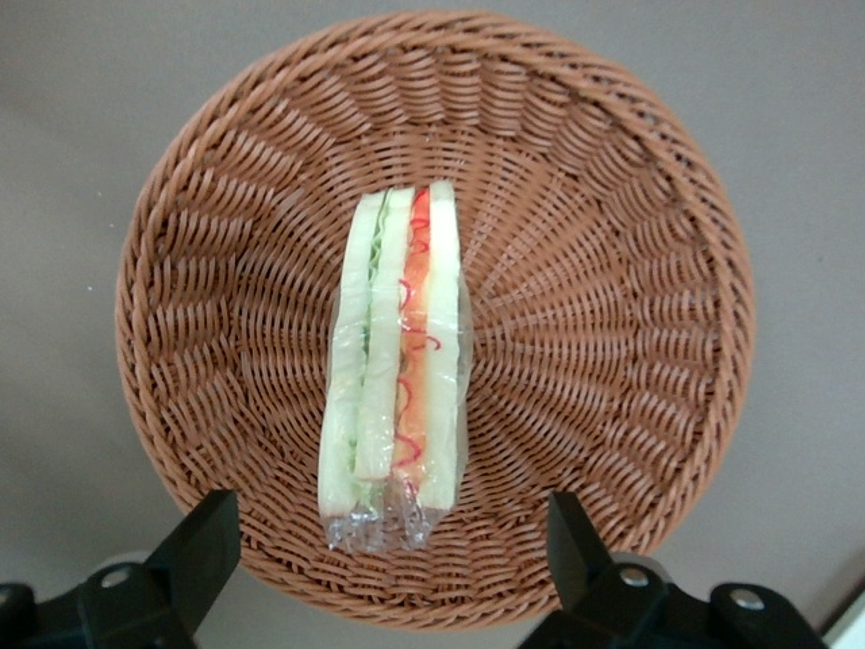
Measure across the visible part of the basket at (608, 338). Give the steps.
Actual size ≈ 28.8 cm
Edge pixels: (162, 480), (703, 158)
Size in the image = √((703 - 162)² + (480 - 158)²) = 630 px
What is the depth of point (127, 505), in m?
0.322
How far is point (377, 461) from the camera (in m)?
0.176
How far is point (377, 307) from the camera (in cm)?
21.1
